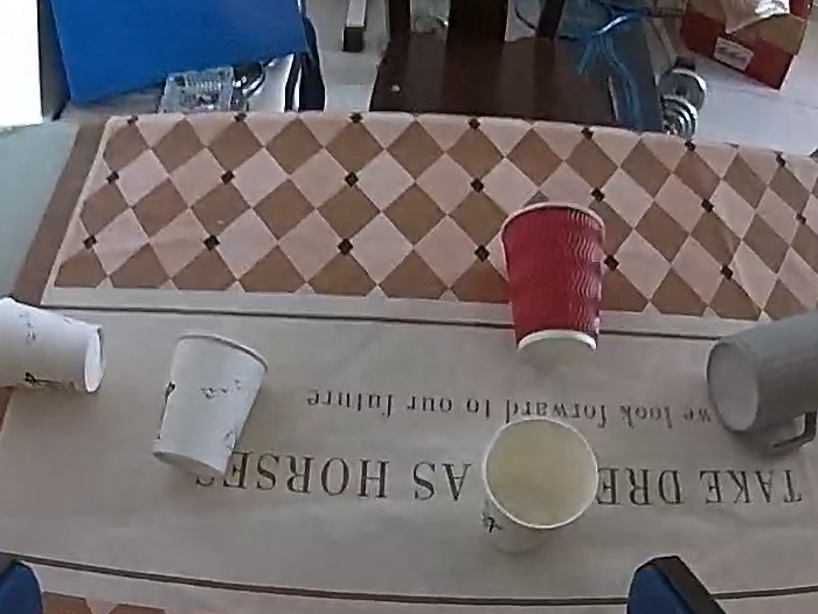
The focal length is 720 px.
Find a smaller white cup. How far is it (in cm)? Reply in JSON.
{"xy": [217, 374], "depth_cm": 50.5}
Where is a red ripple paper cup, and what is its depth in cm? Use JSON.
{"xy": [555, 242], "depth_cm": 53.6}
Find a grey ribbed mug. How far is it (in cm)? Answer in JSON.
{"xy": [782, 368], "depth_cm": 46.8}
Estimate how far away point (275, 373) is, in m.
0.576
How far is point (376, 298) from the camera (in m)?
0.610
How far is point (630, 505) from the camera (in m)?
0.503
